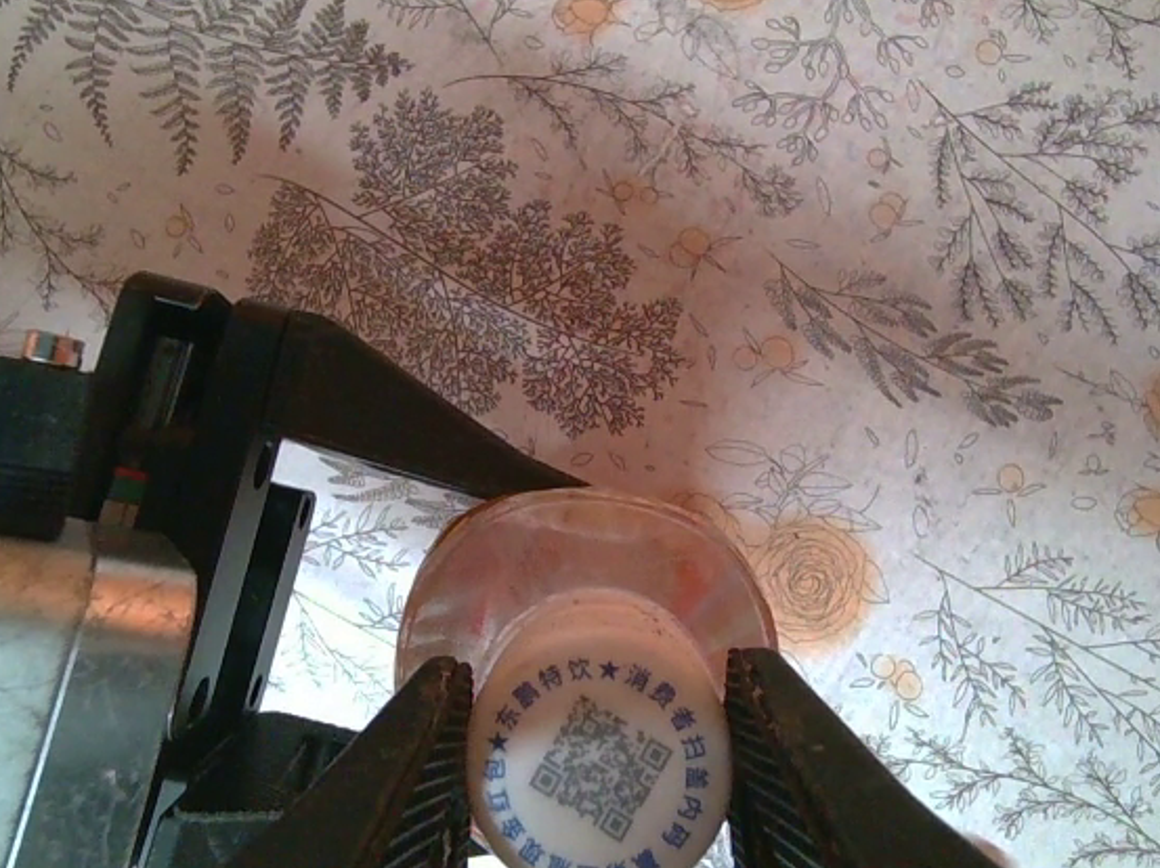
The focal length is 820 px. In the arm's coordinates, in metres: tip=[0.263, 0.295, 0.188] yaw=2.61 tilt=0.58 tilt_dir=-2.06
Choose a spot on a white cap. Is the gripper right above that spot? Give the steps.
White cap: at (598, 722)
Going straight down, the gripper lands at: (597, 694)
Error right in the image ≈ 0.001 m
Error up in the image ≈ -0.001 m
Image right, in the arm's axes = (cos(yaw), sin(yaw)) = (cos(2.61), sin(2.61)) = (-0.862, 0.507)
Image up, in the arm's axes = (-sin(yaw), cos(yaw)) = (-0.507, -0.862)
Move = error right · image right + error up · image up = 0.001 · (-0.862, 0.507) + (-0.001) · (-0.507, -0.862) = (0.000, 0.001) m
New position = tip + move = (0.263, 0.295) + (0.000, 0.001) = (0.263, 0.296) m
Distance to move = √(0.000² + 0.001²) = 0.001 m
Lined up (within 0.02 m)? 0.001 < 0.02, so yes
